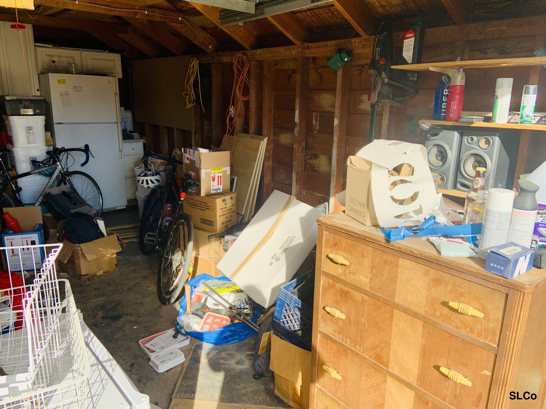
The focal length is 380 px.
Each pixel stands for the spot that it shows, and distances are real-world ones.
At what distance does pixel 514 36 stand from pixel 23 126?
4.51 metres

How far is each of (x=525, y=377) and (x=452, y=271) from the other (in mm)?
487

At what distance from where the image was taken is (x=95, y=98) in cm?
485

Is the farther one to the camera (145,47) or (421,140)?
(145,47)

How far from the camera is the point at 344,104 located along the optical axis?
2.97m

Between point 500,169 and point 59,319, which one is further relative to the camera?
point 500,169

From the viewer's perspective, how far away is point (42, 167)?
4.20m

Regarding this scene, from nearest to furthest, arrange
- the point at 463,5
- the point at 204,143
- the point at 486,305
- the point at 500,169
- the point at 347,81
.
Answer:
1. the point at 486,305
2. the point at 500,169
3. the point at 463,5
4. the point at 347,81
5. the point at 204,143

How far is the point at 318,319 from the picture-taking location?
6.23 ft

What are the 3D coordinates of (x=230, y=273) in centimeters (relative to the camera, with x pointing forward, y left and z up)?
(274, 31, -50)

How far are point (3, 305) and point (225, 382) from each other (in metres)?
1.32

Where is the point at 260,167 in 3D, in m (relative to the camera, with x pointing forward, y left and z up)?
(3.78, 0.12, 0.36)

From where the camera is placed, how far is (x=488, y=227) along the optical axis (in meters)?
1.34

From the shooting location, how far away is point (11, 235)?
3.33m

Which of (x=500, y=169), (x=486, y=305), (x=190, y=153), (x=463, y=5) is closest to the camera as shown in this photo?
(x=486, y=305)

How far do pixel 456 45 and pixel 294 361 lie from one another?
2.03m

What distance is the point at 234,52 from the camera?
390 centimetres

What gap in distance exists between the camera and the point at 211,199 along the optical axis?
3346 mm

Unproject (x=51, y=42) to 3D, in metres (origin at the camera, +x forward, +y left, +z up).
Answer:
(5.67, 3.27, 2.39)

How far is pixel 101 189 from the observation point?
201 inches

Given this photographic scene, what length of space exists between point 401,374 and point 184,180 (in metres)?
2.51

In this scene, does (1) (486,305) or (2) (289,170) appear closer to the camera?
(1) (486,305)

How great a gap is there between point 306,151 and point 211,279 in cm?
138
